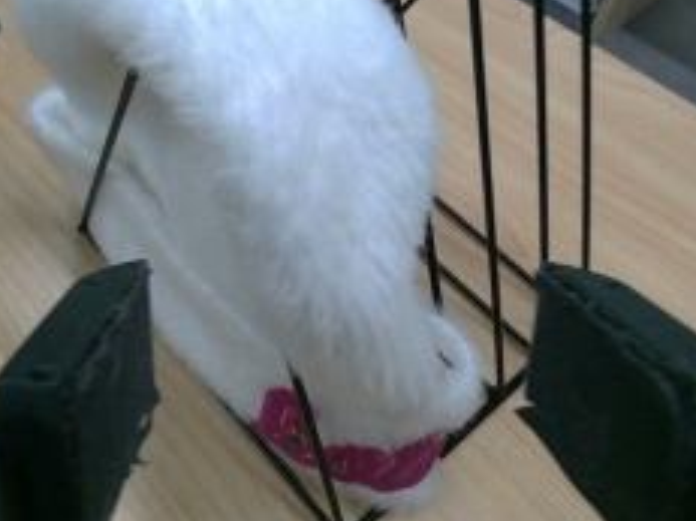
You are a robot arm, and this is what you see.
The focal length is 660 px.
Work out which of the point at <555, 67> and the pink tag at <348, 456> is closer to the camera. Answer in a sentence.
Of the point at <555, 67> and the pink tag at <348, 456>, nearest the camera position is the pink tag at <348, 456>.

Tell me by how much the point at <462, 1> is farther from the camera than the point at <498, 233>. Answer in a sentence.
The difference in camera distance, the point at <462, 1> minus the point at <498, 233>, is 12.2 centimeters.

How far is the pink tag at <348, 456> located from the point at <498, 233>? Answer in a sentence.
A straight line from the pink tag at <348, 456> to the point at <498, 233> would be 16.8 centimeters long.

